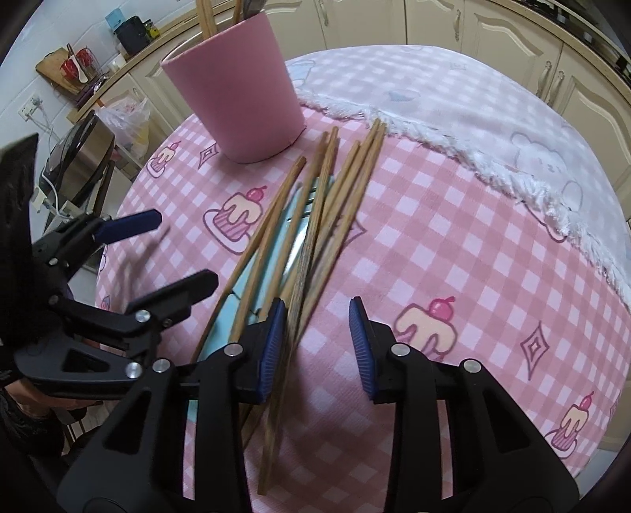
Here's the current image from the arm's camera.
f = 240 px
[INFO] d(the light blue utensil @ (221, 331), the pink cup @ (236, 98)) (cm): 14.9
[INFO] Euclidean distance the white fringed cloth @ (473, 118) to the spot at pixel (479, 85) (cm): 7.2
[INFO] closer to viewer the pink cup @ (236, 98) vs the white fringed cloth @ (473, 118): pink cup
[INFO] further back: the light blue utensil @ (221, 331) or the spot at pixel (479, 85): spot at pixel (479, 85)
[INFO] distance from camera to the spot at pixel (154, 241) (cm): 18.1
